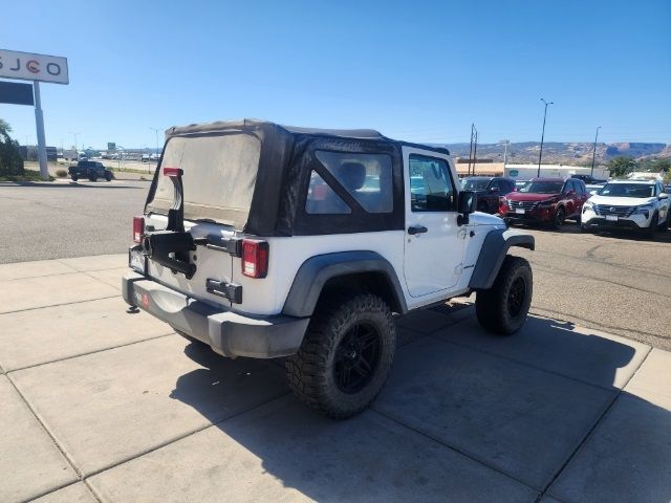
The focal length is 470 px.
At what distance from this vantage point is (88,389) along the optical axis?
3.54 m

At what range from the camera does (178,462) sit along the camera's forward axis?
2.73 metres

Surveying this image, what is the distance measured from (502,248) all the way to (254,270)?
2.80 meters

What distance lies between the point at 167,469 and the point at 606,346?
4.33 meters

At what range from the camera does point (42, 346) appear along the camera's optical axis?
4250mm

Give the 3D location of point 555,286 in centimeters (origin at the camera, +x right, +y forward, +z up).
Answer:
(342, 738, -55)

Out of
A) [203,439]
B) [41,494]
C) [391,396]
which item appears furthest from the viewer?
[391,396]

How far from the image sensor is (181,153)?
3752 millimetres

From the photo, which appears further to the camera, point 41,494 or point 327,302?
point 327,302

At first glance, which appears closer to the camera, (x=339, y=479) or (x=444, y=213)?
(x=339, y=479)

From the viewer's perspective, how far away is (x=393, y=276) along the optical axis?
346 cm

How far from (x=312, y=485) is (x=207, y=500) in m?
0.56

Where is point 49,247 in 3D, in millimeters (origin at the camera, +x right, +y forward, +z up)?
(-5326, 8828, 68)

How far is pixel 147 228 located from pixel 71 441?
1657 millimetres

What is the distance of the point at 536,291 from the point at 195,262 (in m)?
5.49

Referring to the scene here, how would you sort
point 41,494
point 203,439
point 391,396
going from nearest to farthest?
1. point 41,494
2. point 203,439
3. point 391,396

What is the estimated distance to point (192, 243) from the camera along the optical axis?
3.21 metres

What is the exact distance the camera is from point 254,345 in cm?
274

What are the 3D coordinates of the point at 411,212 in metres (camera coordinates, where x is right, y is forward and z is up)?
(0.59, 3.70, 0.31)

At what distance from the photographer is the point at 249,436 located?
3025 mm

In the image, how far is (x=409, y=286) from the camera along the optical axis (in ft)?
12.5

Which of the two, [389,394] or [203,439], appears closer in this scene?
[203,439]

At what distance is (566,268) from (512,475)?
6.93m
